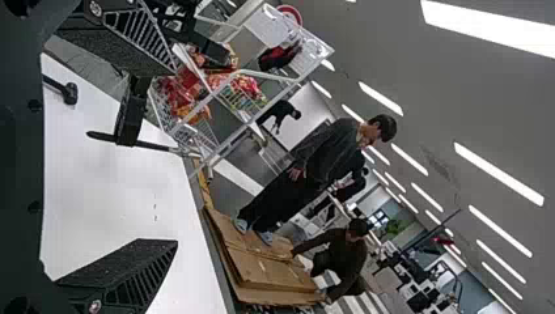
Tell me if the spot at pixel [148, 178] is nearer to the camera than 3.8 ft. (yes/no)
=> Yes.
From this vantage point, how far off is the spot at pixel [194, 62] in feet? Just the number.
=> 4.8
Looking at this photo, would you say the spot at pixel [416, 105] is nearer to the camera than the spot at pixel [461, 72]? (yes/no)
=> No.
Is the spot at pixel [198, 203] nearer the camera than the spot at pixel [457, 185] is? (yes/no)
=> Yes.
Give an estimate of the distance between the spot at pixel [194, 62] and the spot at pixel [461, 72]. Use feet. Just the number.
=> 9.3
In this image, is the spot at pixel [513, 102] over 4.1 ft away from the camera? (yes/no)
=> Yes.
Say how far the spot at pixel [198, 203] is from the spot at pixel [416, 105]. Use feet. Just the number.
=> 12.0
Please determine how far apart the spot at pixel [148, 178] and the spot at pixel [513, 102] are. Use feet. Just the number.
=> 10.5
